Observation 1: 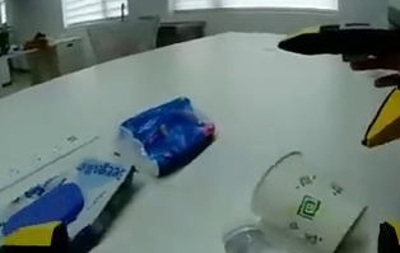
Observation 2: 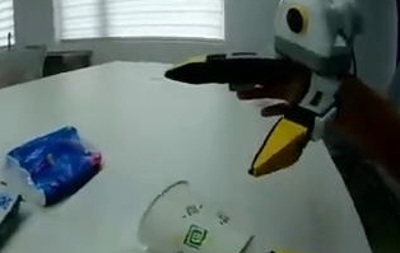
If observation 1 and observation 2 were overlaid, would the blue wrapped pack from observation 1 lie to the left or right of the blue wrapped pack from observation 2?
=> Right
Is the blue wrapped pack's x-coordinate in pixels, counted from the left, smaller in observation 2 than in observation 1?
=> Yes
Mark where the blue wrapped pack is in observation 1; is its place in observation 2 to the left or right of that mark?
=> Left
